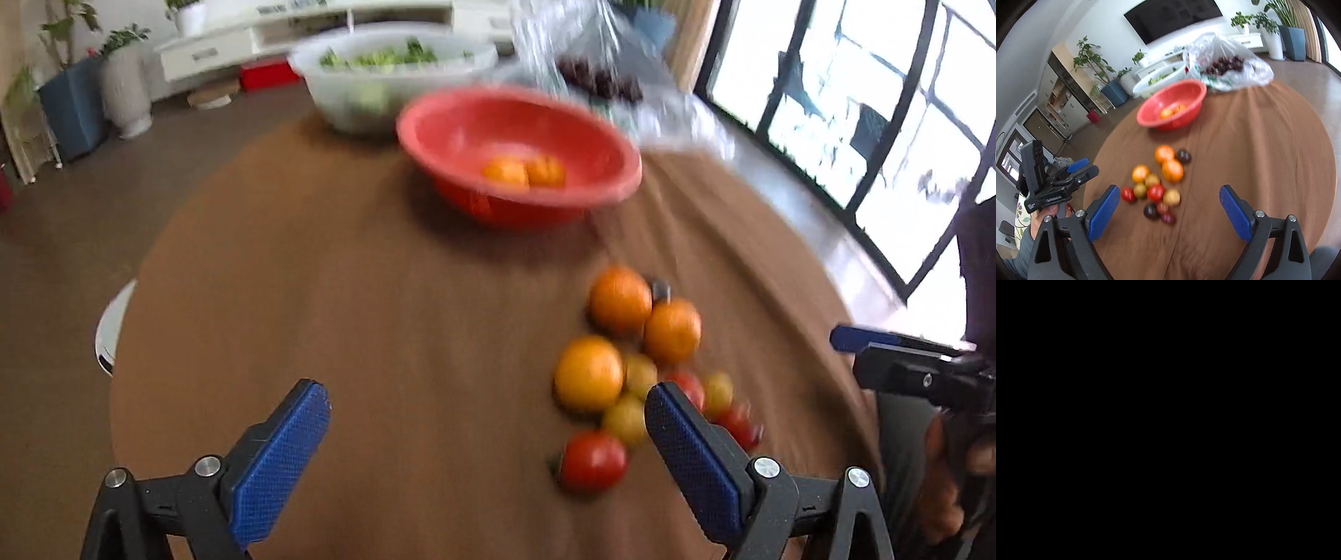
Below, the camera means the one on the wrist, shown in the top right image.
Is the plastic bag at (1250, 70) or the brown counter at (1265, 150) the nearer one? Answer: The brown counter
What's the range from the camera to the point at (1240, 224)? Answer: Roughly 66 mm
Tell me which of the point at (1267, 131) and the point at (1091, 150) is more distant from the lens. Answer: The point at (1091, 150)
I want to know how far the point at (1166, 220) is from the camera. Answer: Roughly 165 mm
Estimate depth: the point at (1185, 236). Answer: Roughly 156 mm
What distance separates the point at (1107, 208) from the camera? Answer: Roughly 84 mm
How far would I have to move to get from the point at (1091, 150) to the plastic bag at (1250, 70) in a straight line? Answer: Roughly 2192 mm
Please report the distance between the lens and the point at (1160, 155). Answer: Roughly 238 mm
